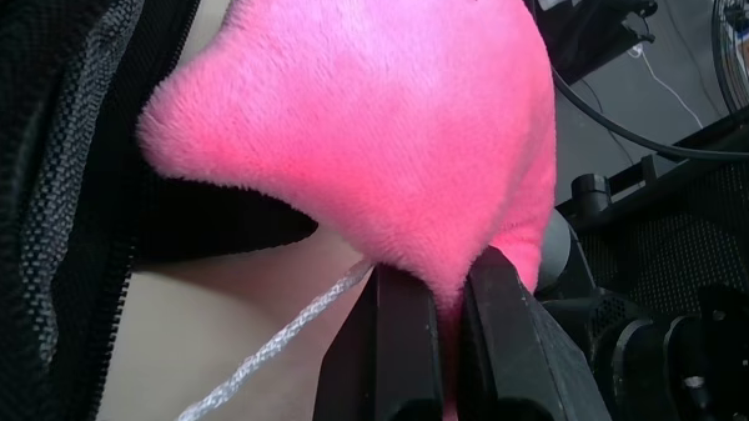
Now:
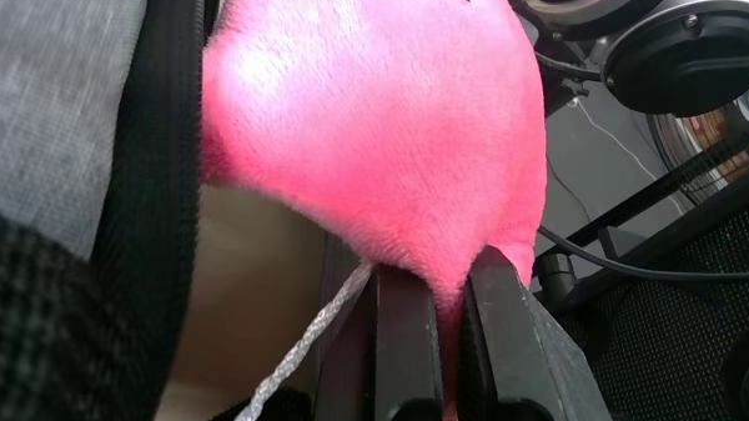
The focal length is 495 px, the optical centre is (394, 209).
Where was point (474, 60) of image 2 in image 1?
moved
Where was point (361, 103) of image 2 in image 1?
moved
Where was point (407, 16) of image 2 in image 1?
moved
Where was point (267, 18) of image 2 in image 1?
moved
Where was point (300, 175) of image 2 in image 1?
moved
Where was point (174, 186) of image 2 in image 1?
moved
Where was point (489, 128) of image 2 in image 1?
moved
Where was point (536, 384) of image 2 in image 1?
on the gripper
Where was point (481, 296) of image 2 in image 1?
on the gripper
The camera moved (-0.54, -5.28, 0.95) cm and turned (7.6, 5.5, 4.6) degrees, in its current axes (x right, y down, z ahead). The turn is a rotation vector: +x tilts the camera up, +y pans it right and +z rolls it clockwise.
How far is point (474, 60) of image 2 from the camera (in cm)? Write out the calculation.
Match in image 1: it moved, so can't triangulate
Estimated depth ~ 8.5 cm
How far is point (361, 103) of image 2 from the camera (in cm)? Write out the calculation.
Match in image 1: it moved, so can't triangulate
Estimated depth ~ 7.5 cm
